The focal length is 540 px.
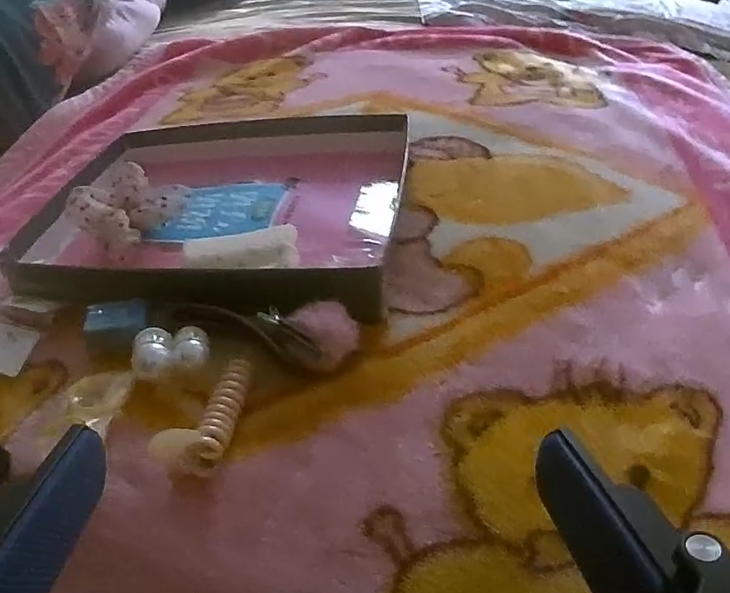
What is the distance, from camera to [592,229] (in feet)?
1.218

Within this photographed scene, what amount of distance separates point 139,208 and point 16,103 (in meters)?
0.384

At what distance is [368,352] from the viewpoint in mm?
303

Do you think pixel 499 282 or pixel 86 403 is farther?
pixel 499 282

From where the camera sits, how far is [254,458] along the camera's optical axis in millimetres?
249

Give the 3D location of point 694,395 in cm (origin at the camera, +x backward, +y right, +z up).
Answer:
(-25.3, 18.4, -5.5)

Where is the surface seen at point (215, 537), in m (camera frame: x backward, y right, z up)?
(-0.219, -0.066, -0.110)

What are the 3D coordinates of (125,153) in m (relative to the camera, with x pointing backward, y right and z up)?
(-0.512, -0.252, 0.152)

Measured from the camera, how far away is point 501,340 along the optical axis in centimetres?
30.0

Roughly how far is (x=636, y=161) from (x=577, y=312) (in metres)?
0.224

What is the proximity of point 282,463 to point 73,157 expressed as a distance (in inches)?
21.06

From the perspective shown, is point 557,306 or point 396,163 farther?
point 396,163

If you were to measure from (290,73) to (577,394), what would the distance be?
60.6cm

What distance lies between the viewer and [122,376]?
0.281 m

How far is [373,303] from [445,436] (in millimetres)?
94

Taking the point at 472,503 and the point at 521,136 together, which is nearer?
the point at 472,503

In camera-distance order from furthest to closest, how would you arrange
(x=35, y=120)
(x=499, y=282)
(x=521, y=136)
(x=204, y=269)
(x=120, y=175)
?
(x=35, y=120), (x=521, y=136), (x=120, y=175), (x=499, y=282), (x=204, y=269)

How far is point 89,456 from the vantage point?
0.102 m

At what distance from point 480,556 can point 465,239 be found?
8.99 inches

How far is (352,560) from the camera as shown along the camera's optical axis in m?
0.209

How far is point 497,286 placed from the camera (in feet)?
1.101

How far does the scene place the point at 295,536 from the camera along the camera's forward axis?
0.218 m

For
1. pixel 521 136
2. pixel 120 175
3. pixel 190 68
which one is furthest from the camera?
pixel 190 68
